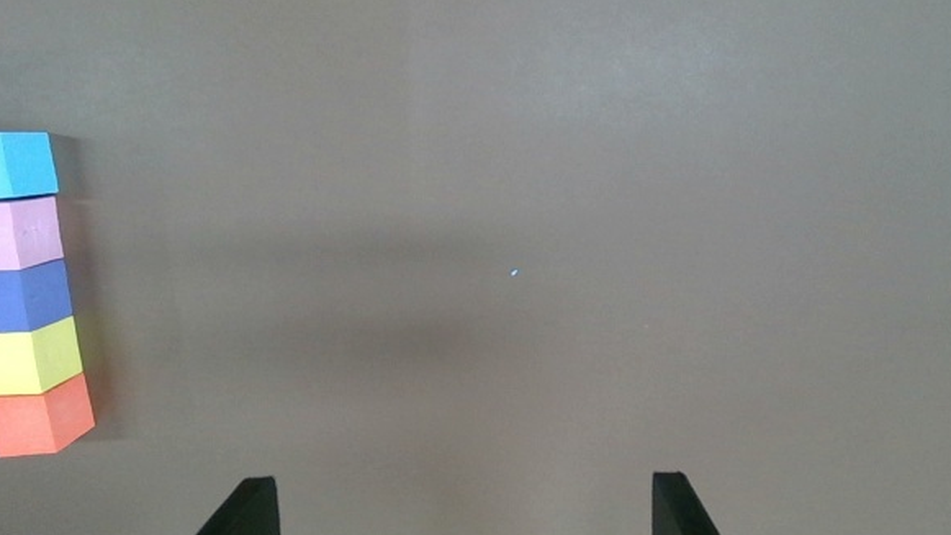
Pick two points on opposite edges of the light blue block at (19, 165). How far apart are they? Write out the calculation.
Real size ≈ 6.0 cm
Opposite edges: (19, 133), (19, 197)
Size in the image = 197 - 133 = 64 px
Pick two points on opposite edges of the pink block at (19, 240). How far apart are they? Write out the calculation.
Real size ≈ 6.4 cm
Opposite edges: (16, 199), (22, 268)
Size in the image = √((22 - 16)² + (268 - 199)²) = 69 px
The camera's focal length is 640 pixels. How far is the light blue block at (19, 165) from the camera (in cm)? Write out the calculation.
Distance = focal length × real size / size in the image = 640 × 6.0 / 64 = 60.0 cm
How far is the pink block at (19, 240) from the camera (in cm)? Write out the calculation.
Distance = focal length × real size / size in the image = 640 × 6.4 / 69 = 59.4 cm
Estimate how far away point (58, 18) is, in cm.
60.0
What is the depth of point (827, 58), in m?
0.591
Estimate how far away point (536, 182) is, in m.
0.620
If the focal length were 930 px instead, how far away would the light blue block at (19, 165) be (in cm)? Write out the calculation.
Distance = focal length × real size / size in the image = 930 × 6.0 / 64 = 87.2 cm
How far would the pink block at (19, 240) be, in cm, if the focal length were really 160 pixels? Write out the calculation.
Distance = focal length × real size / size in the image = 160 × 6.4 / 69 = 14.8 cm
